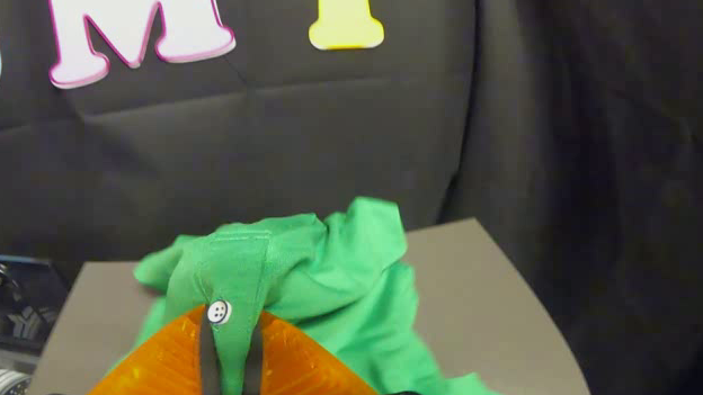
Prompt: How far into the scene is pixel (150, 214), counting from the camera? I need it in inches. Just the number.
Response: 27.3

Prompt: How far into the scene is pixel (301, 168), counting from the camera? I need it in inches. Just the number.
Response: 30.8

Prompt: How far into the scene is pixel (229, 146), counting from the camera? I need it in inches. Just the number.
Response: 27.2

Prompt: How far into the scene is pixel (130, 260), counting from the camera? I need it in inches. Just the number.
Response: 28.7

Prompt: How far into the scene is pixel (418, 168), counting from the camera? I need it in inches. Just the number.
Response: 35.3

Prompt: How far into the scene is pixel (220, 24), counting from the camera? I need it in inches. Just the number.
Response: 22.2

